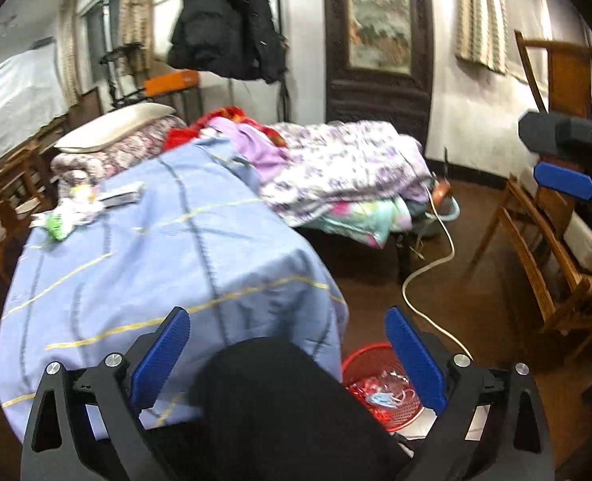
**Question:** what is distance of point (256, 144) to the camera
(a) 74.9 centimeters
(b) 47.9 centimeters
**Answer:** (a) 74.9 centimeters

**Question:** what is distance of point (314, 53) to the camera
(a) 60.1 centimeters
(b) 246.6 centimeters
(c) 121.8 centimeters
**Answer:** (c) 121.8 centimeters

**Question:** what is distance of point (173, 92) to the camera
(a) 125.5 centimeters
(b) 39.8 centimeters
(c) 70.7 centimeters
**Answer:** (a) 125.5 centimeters

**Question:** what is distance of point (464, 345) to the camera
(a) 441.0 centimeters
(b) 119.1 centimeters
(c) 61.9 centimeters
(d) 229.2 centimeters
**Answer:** (c) 61.9 centimeters

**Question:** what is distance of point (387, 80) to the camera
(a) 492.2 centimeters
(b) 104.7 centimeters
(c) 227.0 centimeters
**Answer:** (b) 104.7 centimeters

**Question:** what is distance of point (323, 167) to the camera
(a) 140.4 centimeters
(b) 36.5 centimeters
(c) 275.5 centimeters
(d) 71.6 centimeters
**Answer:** (d) 71.6 centimeters

